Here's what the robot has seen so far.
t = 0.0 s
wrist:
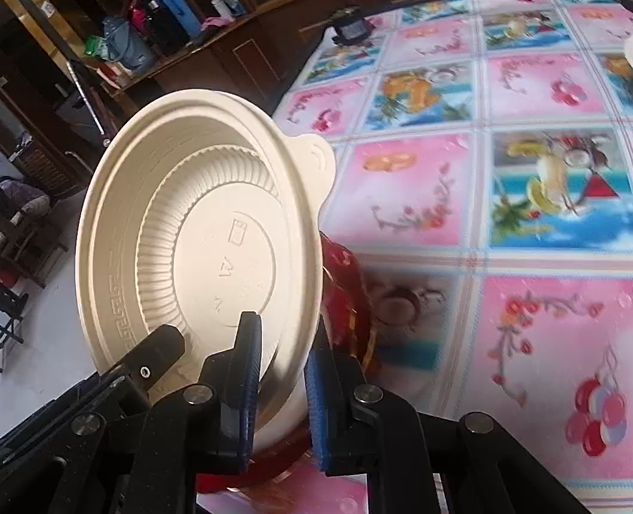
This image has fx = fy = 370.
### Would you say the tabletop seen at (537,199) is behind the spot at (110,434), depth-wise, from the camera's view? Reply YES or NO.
YES

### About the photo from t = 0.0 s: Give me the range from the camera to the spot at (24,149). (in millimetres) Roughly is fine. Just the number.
3033

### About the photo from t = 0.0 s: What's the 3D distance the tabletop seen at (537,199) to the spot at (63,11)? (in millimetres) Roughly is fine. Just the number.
2343

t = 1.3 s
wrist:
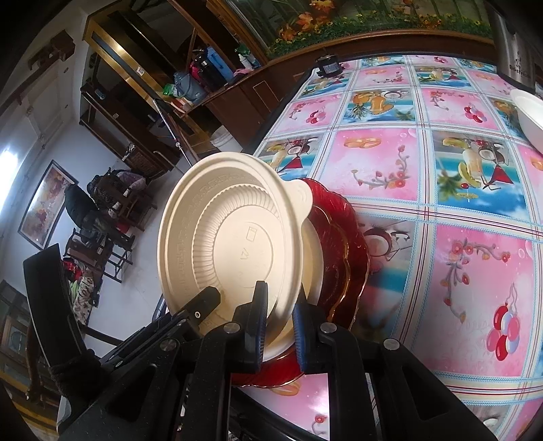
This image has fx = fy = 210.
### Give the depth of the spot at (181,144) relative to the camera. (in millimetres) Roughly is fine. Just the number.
1844

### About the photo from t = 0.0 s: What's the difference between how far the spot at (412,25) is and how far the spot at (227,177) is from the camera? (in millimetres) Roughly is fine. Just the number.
343

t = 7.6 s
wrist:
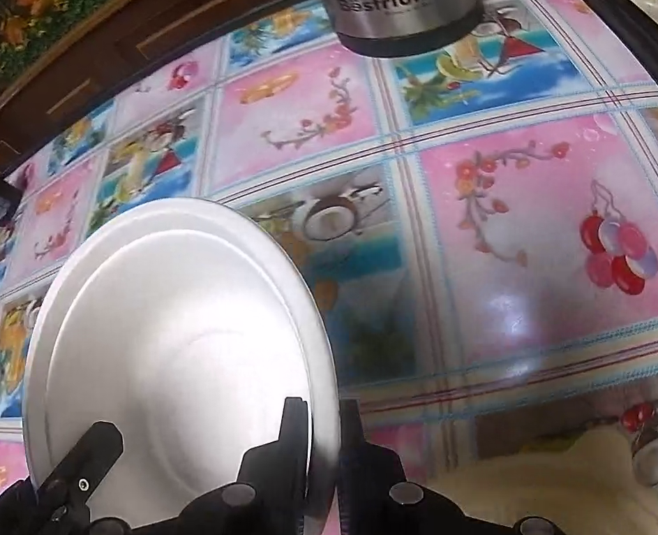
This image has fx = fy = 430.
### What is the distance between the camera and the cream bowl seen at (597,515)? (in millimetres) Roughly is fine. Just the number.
103

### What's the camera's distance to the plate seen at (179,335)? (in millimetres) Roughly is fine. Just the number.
182

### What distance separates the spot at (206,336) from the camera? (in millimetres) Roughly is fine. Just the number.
179

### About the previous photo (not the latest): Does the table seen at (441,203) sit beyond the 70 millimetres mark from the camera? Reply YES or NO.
YES

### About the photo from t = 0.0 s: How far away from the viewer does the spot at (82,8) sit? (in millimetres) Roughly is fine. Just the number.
1470

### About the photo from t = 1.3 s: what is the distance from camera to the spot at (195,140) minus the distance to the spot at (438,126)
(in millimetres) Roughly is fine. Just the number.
1872

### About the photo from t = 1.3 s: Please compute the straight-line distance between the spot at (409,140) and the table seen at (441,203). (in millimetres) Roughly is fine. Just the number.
106

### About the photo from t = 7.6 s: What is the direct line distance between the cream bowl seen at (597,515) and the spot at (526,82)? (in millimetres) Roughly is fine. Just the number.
248

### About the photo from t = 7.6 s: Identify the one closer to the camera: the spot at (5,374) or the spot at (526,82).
spot at (526,82)

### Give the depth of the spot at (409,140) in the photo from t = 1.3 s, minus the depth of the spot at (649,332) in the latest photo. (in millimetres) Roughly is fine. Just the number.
59

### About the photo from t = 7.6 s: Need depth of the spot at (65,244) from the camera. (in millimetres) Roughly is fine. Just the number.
359

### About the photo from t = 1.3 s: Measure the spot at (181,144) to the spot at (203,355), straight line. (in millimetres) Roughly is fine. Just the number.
2238

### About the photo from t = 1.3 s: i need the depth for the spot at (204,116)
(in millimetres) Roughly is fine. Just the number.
1816

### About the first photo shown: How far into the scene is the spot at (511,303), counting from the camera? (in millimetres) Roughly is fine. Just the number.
215

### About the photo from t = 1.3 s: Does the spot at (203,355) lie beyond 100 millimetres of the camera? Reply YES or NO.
NO

